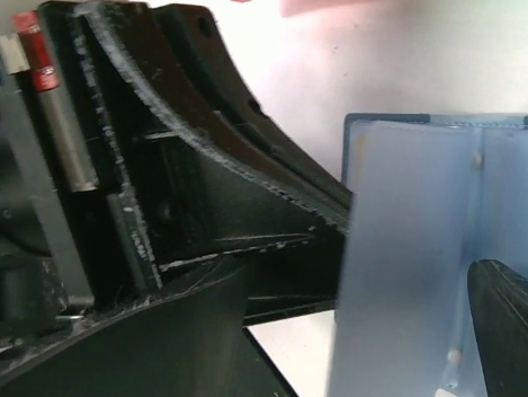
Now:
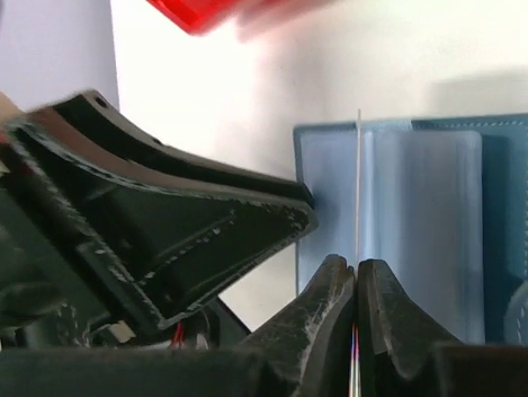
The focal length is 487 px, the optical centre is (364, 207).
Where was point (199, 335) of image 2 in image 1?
hidden
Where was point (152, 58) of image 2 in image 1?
hidden
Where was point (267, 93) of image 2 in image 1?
[309, 77]
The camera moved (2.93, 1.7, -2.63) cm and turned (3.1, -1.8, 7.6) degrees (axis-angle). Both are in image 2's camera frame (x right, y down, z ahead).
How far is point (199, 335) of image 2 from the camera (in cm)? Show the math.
Same point in image 1: hidden, so can't triangulate
Depth ≈ 42.7 cm
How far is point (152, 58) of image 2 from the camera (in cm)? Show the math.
Same point in image 1: hidden, so can't triangulate
Depth ≈ 48.5 cm
